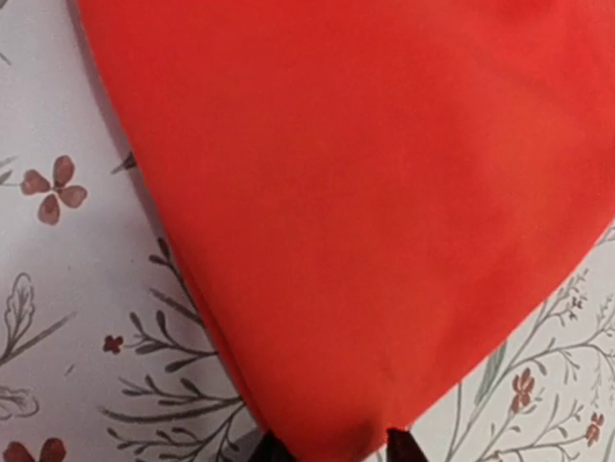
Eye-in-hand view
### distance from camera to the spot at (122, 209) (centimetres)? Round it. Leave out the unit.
9

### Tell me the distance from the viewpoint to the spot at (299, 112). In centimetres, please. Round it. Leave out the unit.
10

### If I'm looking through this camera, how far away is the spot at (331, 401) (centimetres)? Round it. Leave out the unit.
10

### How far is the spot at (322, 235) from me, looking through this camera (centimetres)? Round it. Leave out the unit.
10

